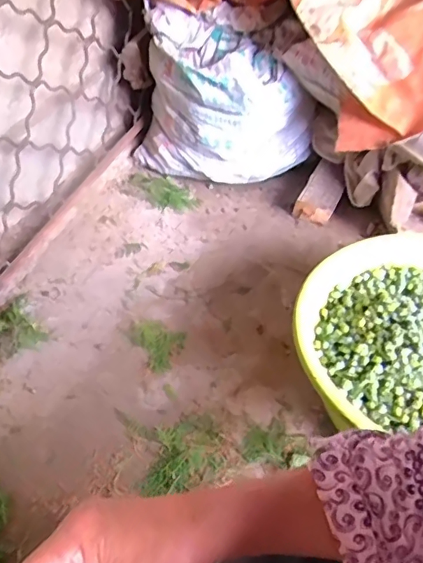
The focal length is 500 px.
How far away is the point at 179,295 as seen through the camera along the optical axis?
106.0 centimetres

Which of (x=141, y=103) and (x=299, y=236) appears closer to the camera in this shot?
(x=299, y=236)

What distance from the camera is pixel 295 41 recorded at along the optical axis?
1027mm

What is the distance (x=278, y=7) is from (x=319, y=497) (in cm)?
105.6

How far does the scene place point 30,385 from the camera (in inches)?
35.67

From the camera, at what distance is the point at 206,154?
1188 mm

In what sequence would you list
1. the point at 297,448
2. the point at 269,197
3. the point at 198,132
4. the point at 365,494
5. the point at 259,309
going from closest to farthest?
the point at 365,494, the point at 297,448, the point at 259,309, the point at 198,132, the point at 269,197

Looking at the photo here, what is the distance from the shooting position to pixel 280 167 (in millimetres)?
1254

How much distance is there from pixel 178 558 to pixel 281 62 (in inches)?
39.10

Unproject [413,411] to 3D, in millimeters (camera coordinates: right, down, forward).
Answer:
(295, 191, 736)

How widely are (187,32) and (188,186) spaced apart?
361 millimetres

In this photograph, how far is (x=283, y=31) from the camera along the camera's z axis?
109.0cm

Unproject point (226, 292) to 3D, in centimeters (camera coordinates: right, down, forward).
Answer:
(3.2, 2.3, 106.6)

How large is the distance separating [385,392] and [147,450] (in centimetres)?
39.0

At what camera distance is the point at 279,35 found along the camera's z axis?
1081 mm

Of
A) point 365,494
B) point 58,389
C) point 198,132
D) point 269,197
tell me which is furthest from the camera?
point 269,197

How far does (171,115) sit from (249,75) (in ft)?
0.727

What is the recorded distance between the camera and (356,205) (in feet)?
3.946

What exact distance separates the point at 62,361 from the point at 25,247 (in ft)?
0.984

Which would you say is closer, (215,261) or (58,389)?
(58,389)

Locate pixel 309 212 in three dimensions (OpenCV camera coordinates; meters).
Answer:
(0.235, -0.166, 1.208)

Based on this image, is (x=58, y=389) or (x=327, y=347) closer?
(x=327, y=347)

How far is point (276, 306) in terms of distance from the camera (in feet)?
3.392
